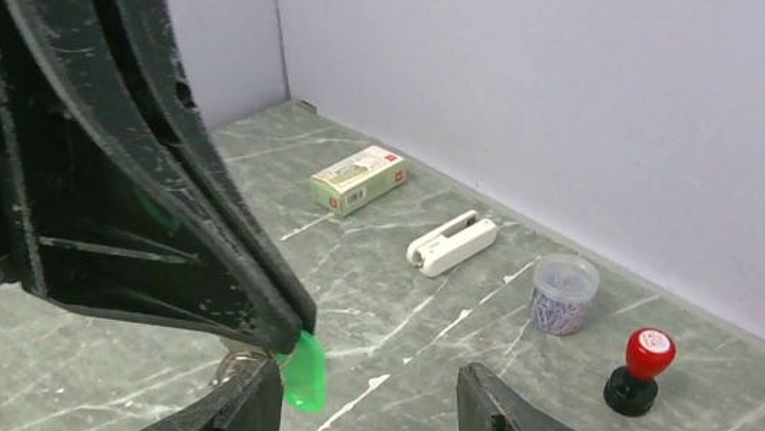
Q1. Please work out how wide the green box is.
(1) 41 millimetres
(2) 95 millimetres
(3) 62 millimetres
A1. (3)

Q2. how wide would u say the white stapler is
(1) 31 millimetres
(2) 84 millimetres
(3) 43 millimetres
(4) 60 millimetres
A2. (3)

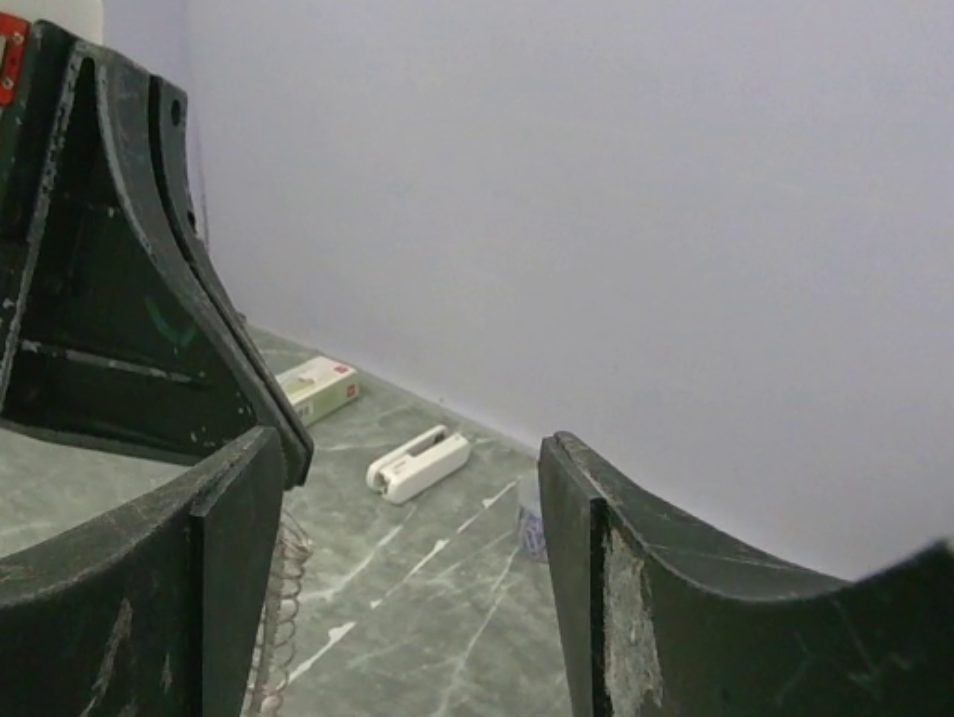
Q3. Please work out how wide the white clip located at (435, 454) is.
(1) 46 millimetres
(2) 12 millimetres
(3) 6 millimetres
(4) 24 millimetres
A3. (1)

